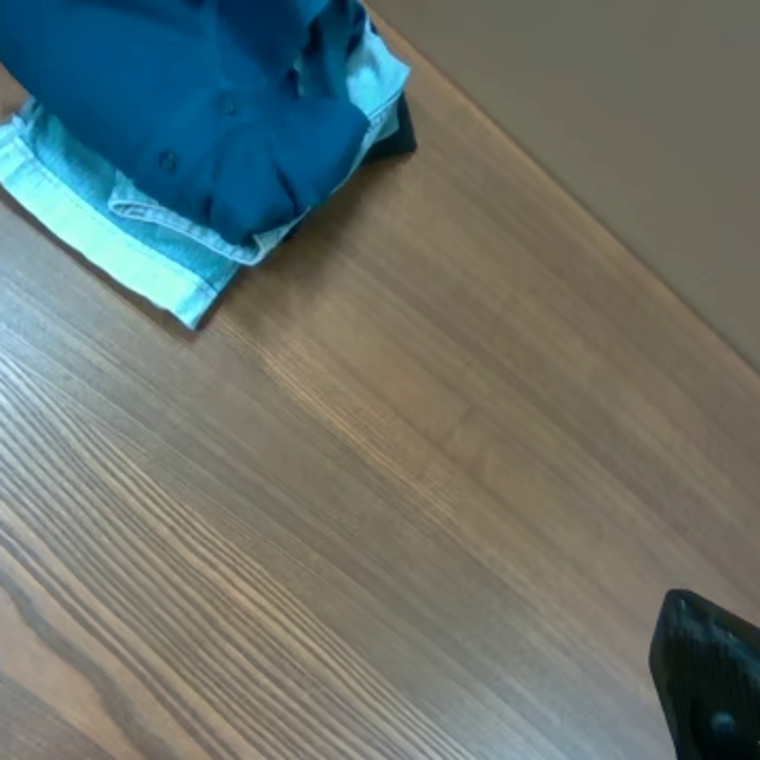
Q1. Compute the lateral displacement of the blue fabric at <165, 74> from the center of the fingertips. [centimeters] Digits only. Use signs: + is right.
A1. -10.8

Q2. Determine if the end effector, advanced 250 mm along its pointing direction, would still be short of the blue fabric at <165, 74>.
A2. Yes

